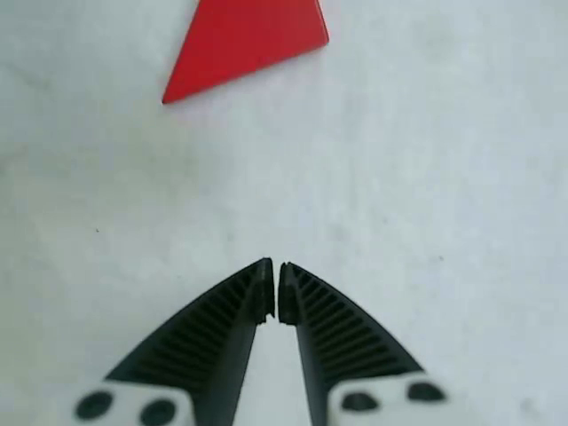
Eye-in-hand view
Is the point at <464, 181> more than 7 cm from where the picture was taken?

yes

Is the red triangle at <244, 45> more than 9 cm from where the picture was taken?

yes

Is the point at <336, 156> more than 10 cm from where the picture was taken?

yes

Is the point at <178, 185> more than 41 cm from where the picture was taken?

no

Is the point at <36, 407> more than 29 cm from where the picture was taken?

no

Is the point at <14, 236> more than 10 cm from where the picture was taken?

yes

